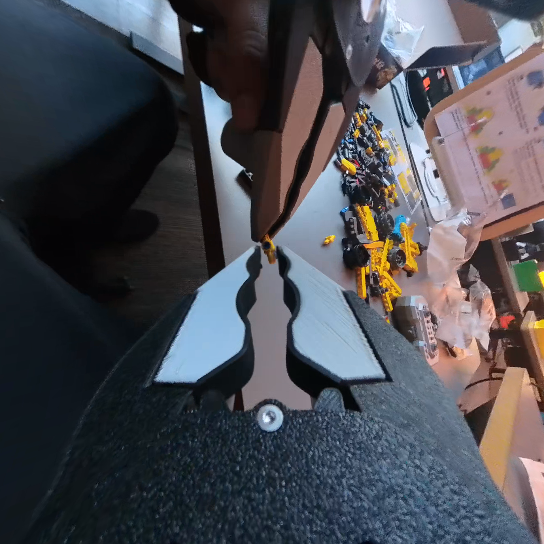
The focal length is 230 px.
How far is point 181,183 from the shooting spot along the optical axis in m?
0.93

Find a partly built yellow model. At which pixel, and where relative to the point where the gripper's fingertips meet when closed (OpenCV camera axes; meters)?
(379, 259), offset (0.169, -0.006, 0.205)

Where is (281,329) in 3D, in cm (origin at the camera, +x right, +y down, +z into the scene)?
(0.9, 5.3, 20.9)

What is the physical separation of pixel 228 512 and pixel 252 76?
6.88 inches

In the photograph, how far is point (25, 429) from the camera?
161 mm

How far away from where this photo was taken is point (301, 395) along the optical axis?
0.21 m

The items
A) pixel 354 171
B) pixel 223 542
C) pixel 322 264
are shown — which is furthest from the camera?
pixel 354 171

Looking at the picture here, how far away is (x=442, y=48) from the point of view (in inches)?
19.04

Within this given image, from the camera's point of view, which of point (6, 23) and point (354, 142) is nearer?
point (6, 23)

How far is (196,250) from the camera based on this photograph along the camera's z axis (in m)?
0.91

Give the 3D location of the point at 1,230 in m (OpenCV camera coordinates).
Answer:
(-0.221, -0.034, 0.186)

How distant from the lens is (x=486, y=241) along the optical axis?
1421mm

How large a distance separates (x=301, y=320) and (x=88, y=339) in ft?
0.72

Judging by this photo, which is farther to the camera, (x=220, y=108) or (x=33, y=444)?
(x=220, y=108)

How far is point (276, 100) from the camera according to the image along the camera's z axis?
10.7 cm

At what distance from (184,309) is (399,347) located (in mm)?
76

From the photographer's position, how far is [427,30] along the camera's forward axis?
21.41 inches

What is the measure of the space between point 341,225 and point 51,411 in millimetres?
342
